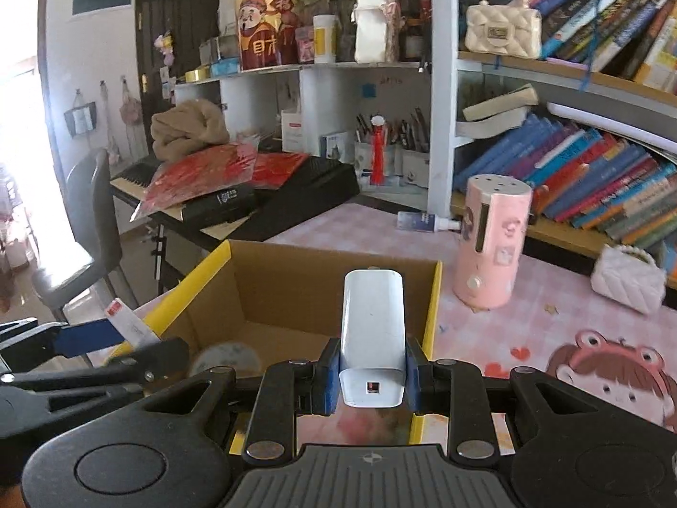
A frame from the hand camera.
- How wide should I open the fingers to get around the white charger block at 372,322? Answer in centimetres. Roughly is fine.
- about 2 cm
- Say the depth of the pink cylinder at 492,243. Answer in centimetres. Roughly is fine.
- about 41 cm
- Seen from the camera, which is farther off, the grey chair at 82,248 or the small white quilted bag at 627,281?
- the grey chair
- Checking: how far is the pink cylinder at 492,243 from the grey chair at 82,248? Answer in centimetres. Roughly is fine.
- about 171 cm
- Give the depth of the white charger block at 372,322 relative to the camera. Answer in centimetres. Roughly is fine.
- about 13 cm
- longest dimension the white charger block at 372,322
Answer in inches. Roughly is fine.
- about 2 in
